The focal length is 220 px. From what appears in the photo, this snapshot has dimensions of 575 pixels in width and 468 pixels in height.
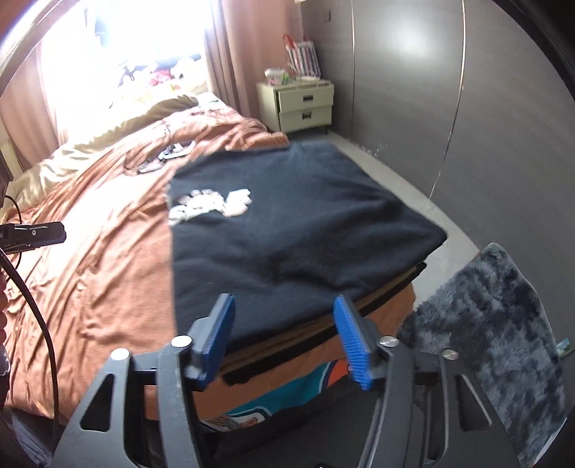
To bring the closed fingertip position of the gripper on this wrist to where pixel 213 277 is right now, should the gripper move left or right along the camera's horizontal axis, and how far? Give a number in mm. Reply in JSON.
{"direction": "left", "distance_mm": 80}

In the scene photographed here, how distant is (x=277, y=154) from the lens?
0.398 m

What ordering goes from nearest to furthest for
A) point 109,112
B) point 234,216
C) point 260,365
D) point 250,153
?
1. point 260,365
2. point 234,216
3. point 250,153
4. point 109,112

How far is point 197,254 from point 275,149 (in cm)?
25.4

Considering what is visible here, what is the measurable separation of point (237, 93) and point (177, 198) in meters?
1.441

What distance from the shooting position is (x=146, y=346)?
0.903ft

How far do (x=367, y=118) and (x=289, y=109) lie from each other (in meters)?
0.533

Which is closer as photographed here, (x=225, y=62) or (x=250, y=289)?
(x=250, y=289)

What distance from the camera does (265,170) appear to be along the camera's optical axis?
0.374 metres

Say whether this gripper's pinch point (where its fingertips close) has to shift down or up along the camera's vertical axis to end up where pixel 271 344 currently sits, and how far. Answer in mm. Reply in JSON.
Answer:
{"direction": "down", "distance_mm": 67}

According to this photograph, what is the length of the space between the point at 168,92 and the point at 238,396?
1887 millimetres

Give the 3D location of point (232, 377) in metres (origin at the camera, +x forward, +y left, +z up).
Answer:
(0.211, 0.056, -0.147)

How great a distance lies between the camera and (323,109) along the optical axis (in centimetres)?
146.9

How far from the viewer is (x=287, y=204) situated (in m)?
0.308

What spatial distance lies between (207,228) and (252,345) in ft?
0.546

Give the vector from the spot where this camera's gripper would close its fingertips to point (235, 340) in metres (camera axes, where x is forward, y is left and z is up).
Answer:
(0.066, 0.045, -0.055)

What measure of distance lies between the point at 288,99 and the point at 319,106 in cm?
26.2

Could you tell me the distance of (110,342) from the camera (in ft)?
0.885

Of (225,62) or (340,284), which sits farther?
(225,62)

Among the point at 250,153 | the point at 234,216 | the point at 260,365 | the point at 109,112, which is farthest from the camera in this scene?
the point at 109,112

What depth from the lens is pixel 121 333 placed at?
284 mm

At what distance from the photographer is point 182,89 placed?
1.322 m

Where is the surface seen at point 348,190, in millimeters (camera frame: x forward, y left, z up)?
(313, -93, 71)

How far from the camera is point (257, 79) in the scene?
1324 mm

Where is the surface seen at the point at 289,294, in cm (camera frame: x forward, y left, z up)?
(22.8, -0.6, -5.5)

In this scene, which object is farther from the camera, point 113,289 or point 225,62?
point 225,62

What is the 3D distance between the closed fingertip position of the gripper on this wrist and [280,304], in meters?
0.094
